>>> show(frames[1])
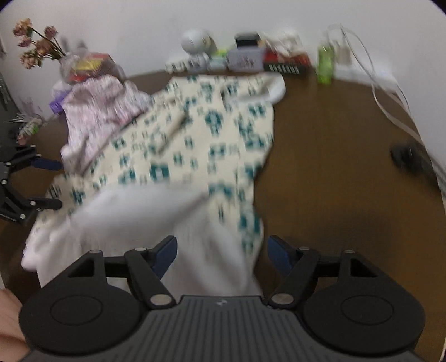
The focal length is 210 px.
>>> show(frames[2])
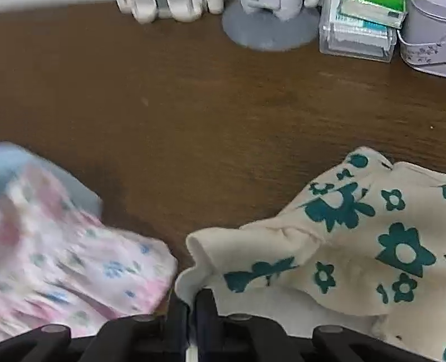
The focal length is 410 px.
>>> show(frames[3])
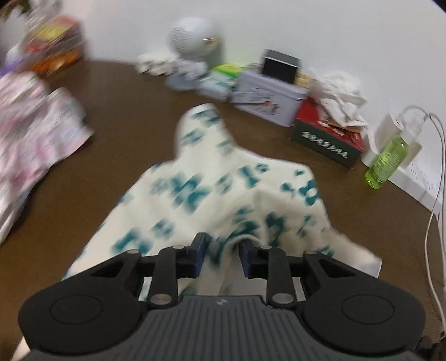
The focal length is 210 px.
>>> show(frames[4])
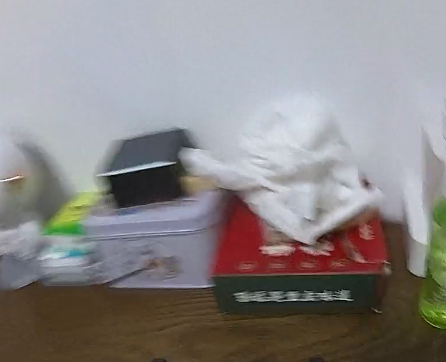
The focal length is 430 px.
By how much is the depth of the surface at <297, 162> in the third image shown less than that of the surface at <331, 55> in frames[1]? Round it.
0.08 meters.
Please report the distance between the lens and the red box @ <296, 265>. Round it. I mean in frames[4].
0.24 meters.
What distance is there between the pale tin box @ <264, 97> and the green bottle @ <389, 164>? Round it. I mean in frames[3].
0.20 meters.
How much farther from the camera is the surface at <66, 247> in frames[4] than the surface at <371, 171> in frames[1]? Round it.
0.11 meters.
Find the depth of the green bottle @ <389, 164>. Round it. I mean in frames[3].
0.22 meters.
